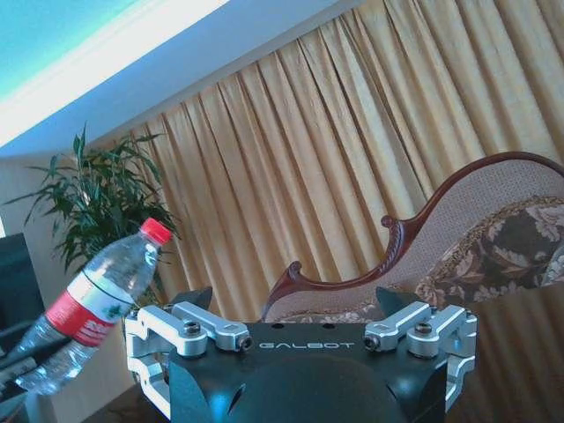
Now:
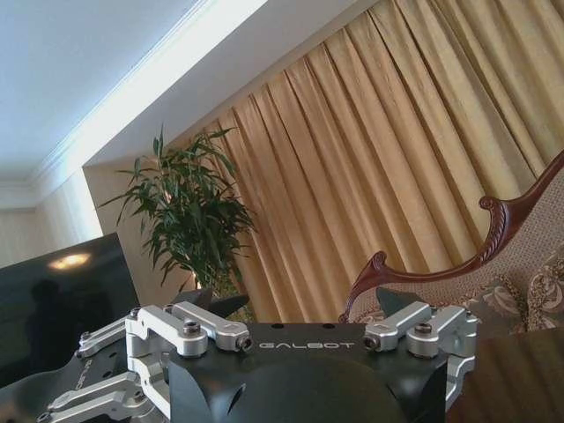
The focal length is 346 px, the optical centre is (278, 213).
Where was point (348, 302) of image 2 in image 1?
[265, 309]
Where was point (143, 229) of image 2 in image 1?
[55, 231]
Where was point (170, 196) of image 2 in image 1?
[89, 197]
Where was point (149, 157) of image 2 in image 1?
[68, 155]
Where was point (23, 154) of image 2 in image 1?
out of view
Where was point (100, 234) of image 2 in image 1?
[3, 235]
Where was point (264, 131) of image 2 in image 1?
[194, 140]
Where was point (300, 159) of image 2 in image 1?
[228, 170]
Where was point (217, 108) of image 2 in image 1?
[146, 112]
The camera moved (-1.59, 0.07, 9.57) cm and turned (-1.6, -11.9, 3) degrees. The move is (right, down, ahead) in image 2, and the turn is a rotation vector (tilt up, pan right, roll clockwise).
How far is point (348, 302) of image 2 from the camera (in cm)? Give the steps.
In image 1: (265, 309)
Lens distortion: small
Corrected for the turn = (265, 309) rotated by (1.6, 11.9, -3) degrees = (342, 299)
Disparity in x = 342 - 348 = -6 px, too small to triangulate
Depth by eye ~ 184.2 cm
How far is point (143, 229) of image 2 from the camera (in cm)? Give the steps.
In image 1: (55, 231)
Lens distortion: small
Corrected for the turn = (55, 231) rotated by (1.6, 11.9, -3) degrees = (147, 229)
Disparity in x = 147 - 143 = 4 px, too small to triangulate
Depth by eye ~ 284.4 cm
